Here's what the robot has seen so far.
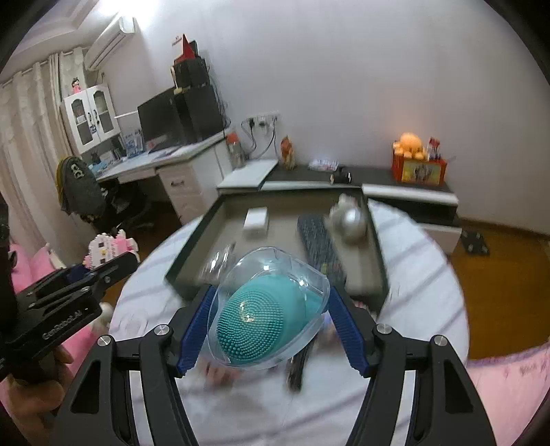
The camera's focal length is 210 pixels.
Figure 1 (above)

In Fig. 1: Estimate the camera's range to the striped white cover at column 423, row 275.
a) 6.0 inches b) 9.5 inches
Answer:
b
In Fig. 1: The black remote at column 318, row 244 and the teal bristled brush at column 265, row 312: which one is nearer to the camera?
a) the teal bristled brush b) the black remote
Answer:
a
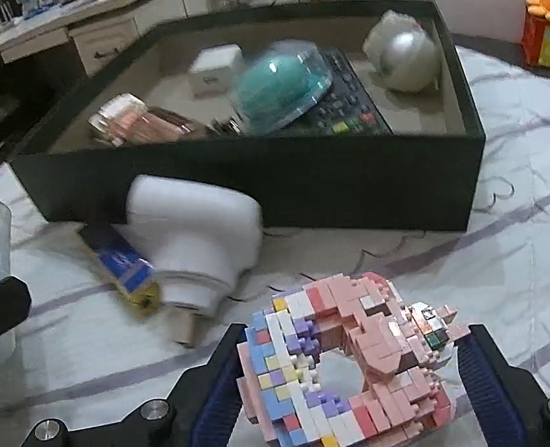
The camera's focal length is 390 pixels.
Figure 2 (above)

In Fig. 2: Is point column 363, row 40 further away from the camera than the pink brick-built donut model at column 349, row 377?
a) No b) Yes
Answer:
b
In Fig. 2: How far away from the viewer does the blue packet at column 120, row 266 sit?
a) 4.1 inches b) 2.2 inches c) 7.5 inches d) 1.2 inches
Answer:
c
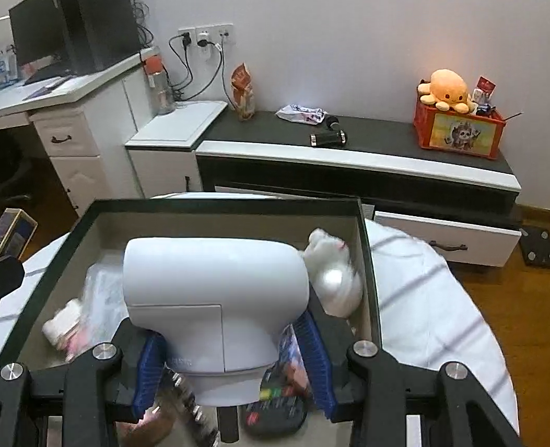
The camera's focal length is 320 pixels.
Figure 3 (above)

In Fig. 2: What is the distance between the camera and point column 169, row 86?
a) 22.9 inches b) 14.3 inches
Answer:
b
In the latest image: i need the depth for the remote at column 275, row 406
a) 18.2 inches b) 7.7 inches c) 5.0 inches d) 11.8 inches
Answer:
b
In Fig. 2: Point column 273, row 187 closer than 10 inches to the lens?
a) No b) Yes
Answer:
b
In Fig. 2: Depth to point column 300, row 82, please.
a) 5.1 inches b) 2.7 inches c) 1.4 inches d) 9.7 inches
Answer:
d
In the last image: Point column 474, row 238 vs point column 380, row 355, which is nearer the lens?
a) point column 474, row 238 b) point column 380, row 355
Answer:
b
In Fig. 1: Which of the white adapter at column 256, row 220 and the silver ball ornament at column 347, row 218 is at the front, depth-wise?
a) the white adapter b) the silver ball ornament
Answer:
b
